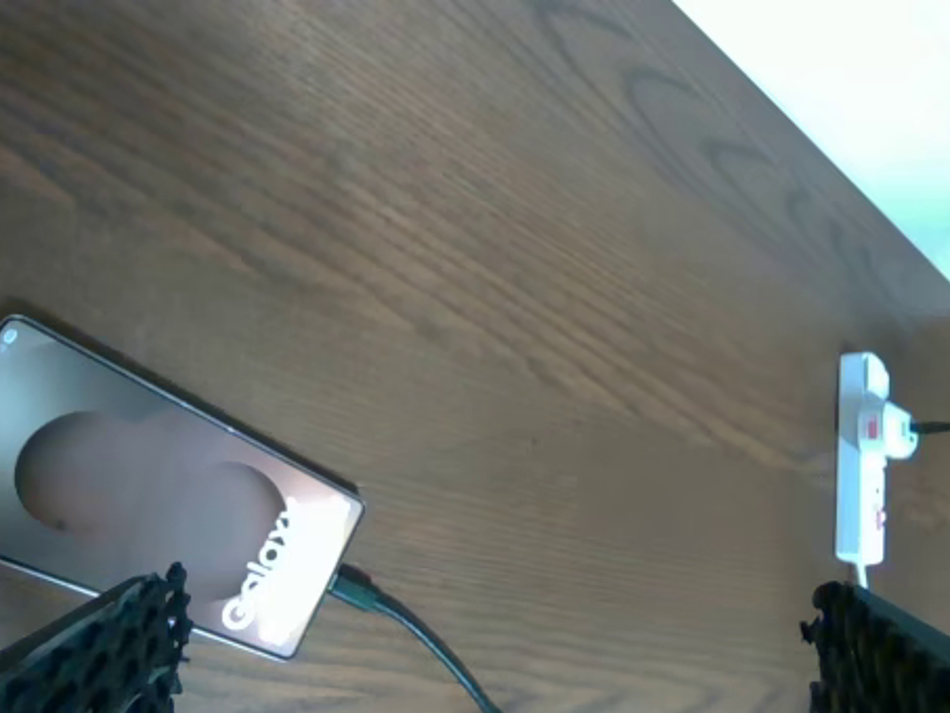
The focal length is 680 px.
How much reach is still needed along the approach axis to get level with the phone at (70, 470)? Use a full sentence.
The phone at (70, 470) lies ahead of the gripper tips, along the gripper axis, by 13.8 cm.
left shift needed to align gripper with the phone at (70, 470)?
Yes
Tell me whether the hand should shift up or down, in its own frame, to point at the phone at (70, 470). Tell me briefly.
Move the gripper down.
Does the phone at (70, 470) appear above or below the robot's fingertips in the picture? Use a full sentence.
In the picture, the phone at (70, 470) is above the robot's fingertips.
